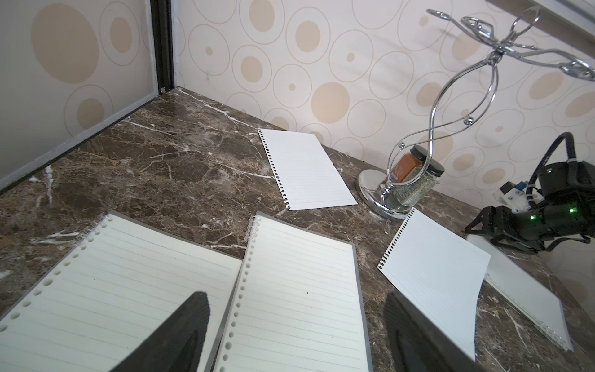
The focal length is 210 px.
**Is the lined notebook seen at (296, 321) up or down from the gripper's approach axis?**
down

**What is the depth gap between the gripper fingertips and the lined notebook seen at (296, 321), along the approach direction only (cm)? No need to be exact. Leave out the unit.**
10

